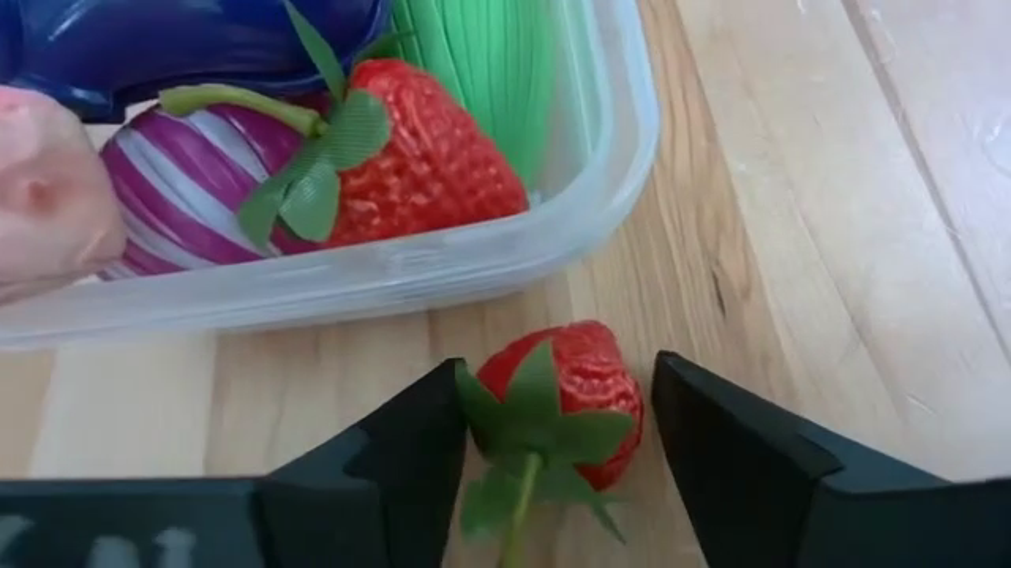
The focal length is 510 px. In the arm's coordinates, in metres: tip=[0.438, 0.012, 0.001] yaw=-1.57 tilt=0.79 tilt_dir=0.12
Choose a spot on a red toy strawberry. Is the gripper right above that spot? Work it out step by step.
Red toy strawberry: at (553, 395)
Where the gripper would land: (558, 379)
Offset right in the picture ~ 0.000 m
Offset up in the picture ~ -0.008 m
Picture right, in the arm's axes = (cos(yaw), sin(yaw)) = (cos(-1.57), sin(-1.57)) = (0.001, -1.000)
Picture up, in the arm's axes = (-sin(yaw), cos(yaw)) = (1.000, 0.001)
Move = offset right * picture right + offset up * picture up = 0.000 * (0.001, -1.000) + (-0.008) * (1.000, 0.001) = (-0.008, 0.000) m
Target = tip + move = (0.438, 0.012) + (-0.008, 0.000) = (0.430, 0.012) m
Distance to move = sqrt((-0.008)**2 + 0.000**2) = 0.008 m
Lined up (within 0.02 m)? 0.008 < 0.02, so yes
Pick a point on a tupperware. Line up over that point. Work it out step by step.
Tupperware: at (471, 262)
Where the gripper would land: (558, 379)
Offset right in the picture ~ -0.010 m
Offset up in the picture ~ 0.004 m
Picture right, in the arm's axes = (cos(yaw), sin(yaw)) = (cos(-1.57), sin(-1.57)) = (0.001, -1.000)
Picture up, in the arm's axes = (-sin(yaw), cos(yaw)) = (1.000, 0.001)
Move = offset right * picture right + offset up * picture up = -0.010 * (0.001, -1.000) + 0.004 * (1.000, 0.001) = (0.004, 0.010) m
Target = tip + move = (0.438, 0.012) + (0.004, 0.010) = (0.442, 0.022) m
Distance to move = sqrt(0.004**2 + 0.010**2) = 0.011 m
Lined up before moving (within 0.02 m)? 0.011 < 0.02, so yes
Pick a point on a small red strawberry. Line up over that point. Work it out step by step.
Small red strawberry: at (436, 182)
Where the gripper would land: (558, 379)
Offset right in the picture ~ -0.014 m
Offset up in the picture ~ 0.015 m
Picture right, in the arm's axes = (cos(yaw), sin(yaw)) = (cos(-1.57), sin(-1.57)) = (0.001, -1.000)
Picture up, in the arm's axes = (-sin(yaw), cos(yaw)) = (1.000, 0.001)
Move = offset right * picture right + offset up * picture up = -0.014 * (0.001, -1.000) + 0.015 * (1.000, 0.001) = (0.015, 0.014) m
Target = tip + move = (0.438, 0.012) + (0.015, 0.014) = (0.453, 0.026) m
Distance to move = sqrt(0.015**2 + 0.014**2) = 0.021 m
Lined up before moving (within 0.02 m)? 0.021 >= 0.02, so no
